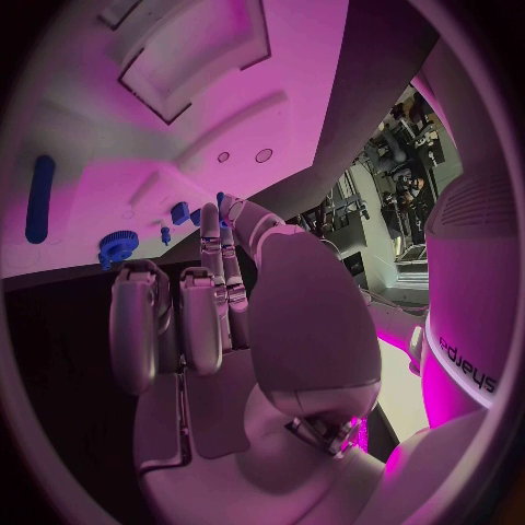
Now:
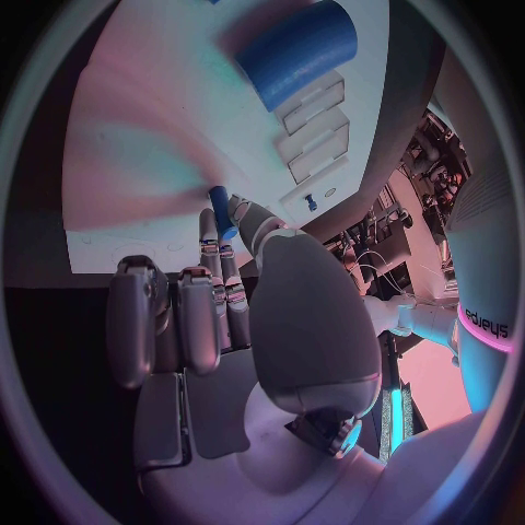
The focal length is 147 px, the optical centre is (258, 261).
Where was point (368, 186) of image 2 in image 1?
[326, 163]
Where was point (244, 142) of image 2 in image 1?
out of view
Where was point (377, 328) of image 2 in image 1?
hidden
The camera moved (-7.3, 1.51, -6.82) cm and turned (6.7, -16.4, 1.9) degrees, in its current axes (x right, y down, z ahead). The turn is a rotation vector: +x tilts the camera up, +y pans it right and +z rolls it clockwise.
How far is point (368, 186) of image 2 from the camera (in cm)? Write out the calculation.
In image 1: (326, 163)
Lens distortion: too large to triangulate
Depth by eye ≈ 29.1 cm
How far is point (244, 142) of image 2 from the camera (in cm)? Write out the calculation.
In image 1: out of view, so can't triangulate
Depth by eye ≈ 10.7 cm
